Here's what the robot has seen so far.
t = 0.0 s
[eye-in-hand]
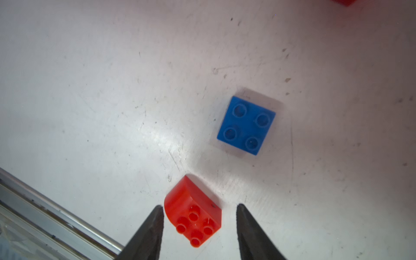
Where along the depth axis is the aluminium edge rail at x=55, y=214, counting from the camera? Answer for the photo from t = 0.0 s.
0.177 metres
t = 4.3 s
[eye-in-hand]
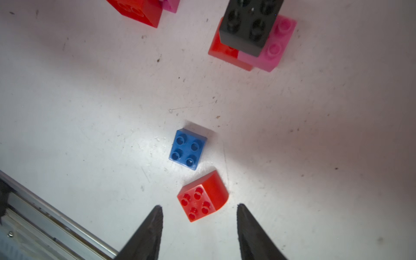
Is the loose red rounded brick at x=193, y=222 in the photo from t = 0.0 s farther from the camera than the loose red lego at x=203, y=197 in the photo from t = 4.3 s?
No
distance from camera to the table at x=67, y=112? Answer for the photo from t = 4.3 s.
0.200 metres
